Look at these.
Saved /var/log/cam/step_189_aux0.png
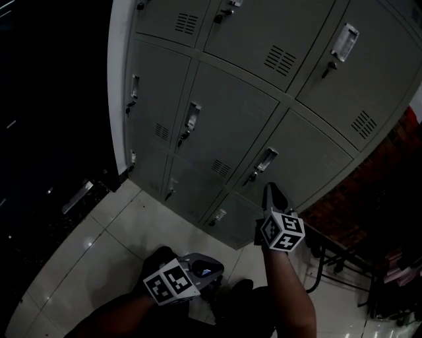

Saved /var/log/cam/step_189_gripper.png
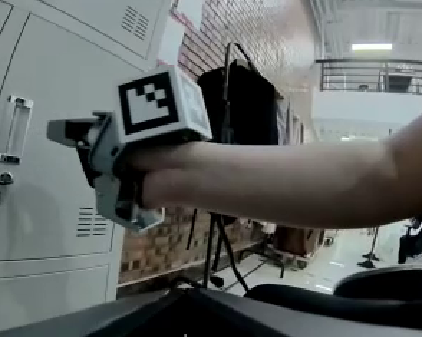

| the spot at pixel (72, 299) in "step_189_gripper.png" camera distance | 34.4 cm. |
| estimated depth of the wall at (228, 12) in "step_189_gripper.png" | 151.8 cm. |
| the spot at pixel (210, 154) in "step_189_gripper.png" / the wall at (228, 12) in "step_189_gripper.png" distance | 180.6 cm. |
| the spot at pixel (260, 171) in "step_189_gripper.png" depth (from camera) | 17.7 cm. |
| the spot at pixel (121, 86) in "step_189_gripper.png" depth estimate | 18.2 cm. |
